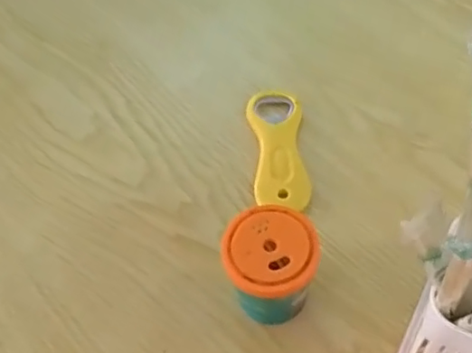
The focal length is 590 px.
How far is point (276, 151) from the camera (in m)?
0.48
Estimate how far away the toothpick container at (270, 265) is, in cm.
38.7
